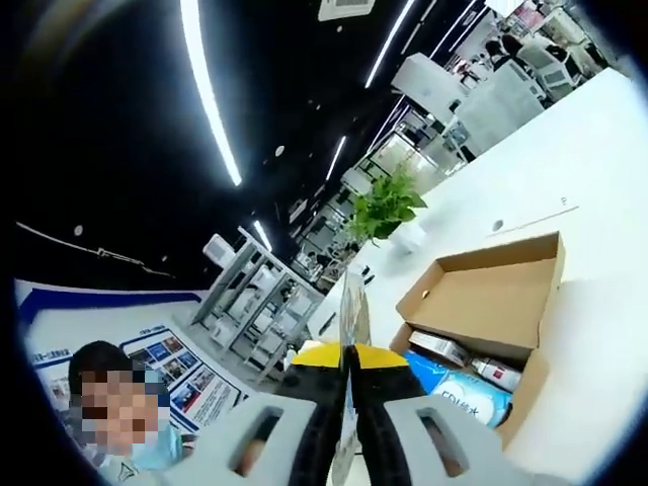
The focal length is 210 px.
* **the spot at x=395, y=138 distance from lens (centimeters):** 520
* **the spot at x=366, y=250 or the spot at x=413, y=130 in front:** spot at x=366, y=250
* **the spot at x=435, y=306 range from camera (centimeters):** 37
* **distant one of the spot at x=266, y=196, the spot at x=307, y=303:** spot at x=266, y=196
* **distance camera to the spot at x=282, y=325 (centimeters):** 240
